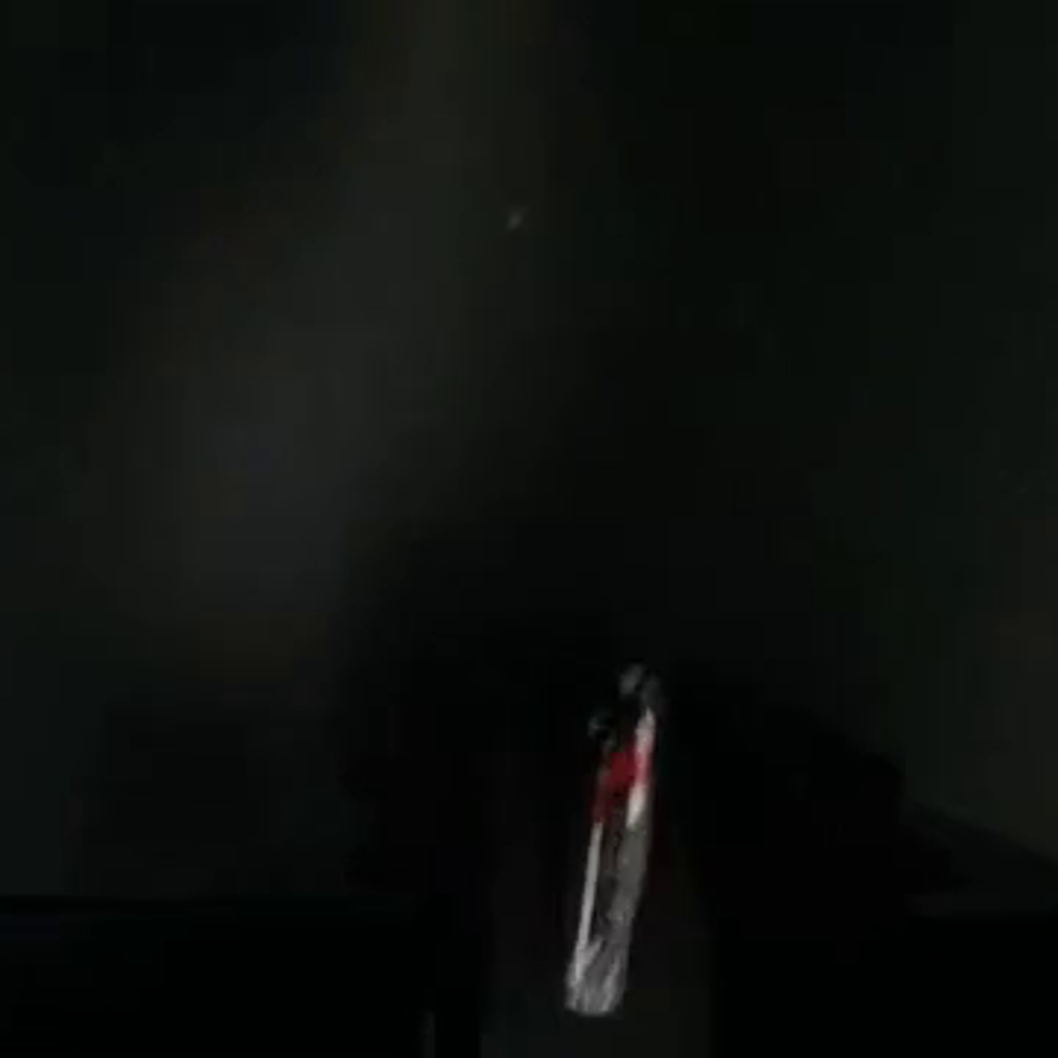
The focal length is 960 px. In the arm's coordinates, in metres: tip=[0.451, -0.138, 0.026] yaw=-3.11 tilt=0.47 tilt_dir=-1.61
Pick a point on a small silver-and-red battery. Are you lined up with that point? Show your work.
Small silver-and-red battery: at (606, 839)
Where the gripper would land: (556, 683)
Error right in the picture ≈ 0.006 m
Error up in the picture ≈ -0.021 m
Picture right, in the arm's axes = (cos(yaw), sin(yaw)) = (cos(-3.11), sin(-3.11)) = (-1.000, -0.032)
Picture up, in the arm's axes = (-sin(yaw), cos(yaw)) = (0.032, -1.000)
Move = error right × picture right + error up × picture up = 0.006 × (-1.000, -0.032) + (-0.021) × (0.032, -1.000) = (-0.007, 0.021) m
Target = tip + move = (0.451, -0.138) + (-0.007, 0.021) = (0.444, -0.117) m
Length of the move = √((-0.007)² + 0.021²) = 0.022 m
Lined up (within 0.02 m)? 0.022 ≥ 0.02, so no
